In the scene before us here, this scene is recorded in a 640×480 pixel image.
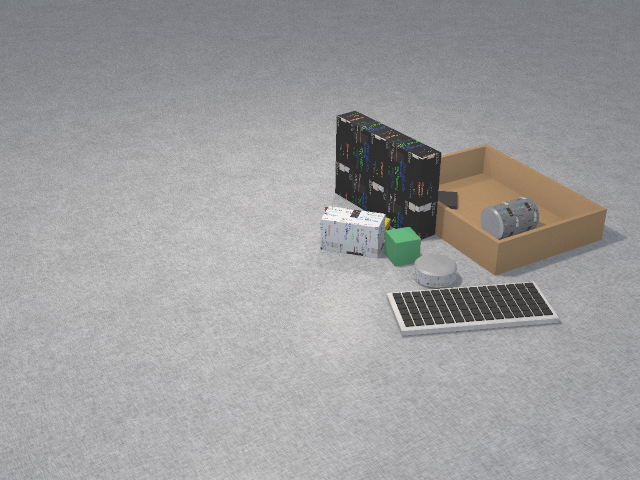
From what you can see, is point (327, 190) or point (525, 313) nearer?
point (525, 313)

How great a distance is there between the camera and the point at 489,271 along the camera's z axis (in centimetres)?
189.6

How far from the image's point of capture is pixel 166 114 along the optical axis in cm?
263.6

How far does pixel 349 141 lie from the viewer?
2.099 meters

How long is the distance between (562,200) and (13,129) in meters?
1.466

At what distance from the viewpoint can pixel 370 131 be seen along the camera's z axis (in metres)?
2.030

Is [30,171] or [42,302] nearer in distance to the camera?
[42,302]

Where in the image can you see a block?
(402, 246)

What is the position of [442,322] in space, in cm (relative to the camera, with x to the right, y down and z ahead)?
(22.5, 15.2, 170.6)

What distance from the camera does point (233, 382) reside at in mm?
1574

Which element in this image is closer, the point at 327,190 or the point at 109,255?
the point at 109,255

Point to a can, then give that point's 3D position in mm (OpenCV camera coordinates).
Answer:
[435,271], at (227, 62, 1829)

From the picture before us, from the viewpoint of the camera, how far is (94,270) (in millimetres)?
1889

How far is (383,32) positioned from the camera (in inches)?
131.79

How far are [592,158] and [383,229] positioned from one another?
2.427 feet

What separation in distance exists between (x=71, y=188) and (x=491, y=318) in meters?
1.072

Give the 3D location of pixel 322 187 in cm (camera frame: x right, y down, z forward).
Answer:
(0.6, -12.6, 223.3)

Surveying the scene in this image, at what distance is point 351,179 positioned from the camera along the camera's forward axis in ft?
7.006

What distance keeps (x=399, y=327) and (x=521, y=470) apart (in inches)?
15.55
